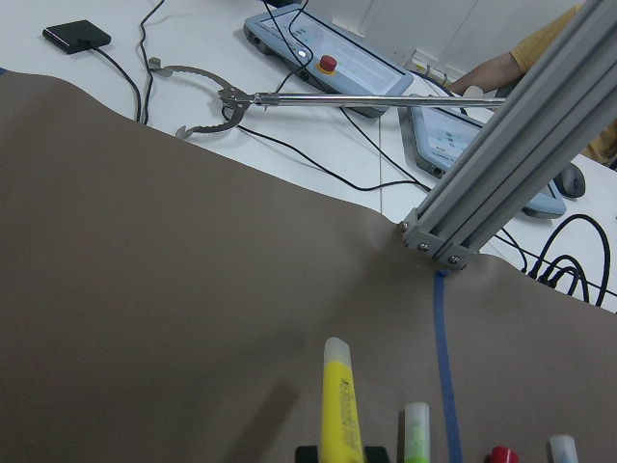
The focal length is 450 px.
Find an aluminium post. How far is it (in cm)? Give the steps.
Location: (501, 175)
Opposite edges: (497, 112), (563, 167)
Span in pixels = sqrt((563 - 497)**2 + (167 - 112)**2) = 86 px
Physical span ~ 6.6 cm
Distance = focal length * physical span / span in pixels = 450 * 6.6 / 86 = 34.5 cm
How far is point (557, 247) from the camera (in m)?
0.76
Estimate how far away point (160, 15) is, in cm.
73.7
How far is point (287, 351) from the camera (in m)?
0.29
